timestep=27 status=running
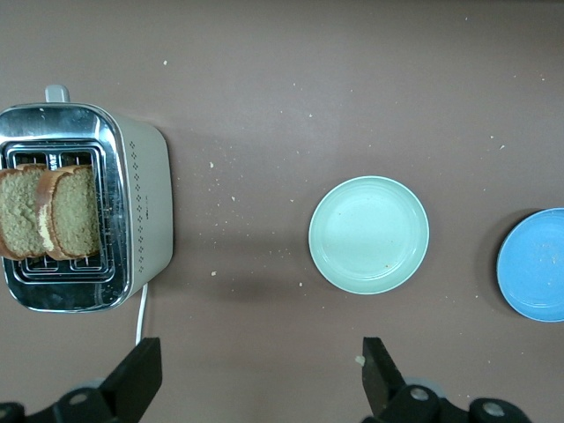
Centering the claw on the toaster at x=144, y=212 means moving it 0.172m left and 0.042m up.
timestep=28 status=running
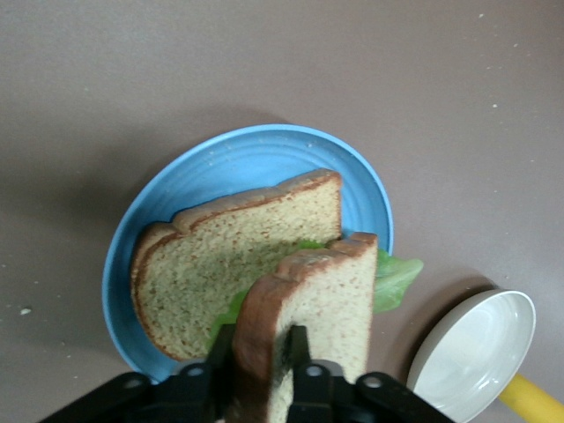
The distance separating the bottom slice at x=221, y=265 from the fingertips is 0.063m.
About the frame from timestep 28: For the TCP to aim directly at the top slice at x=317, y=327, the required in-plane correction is 0.026m right and 0.008m up.
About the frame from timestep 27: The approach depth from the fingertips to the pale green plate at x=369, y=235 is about 0.410m.
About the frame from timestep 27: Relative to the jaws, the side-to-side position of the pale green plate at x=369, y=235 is 0.151m right.
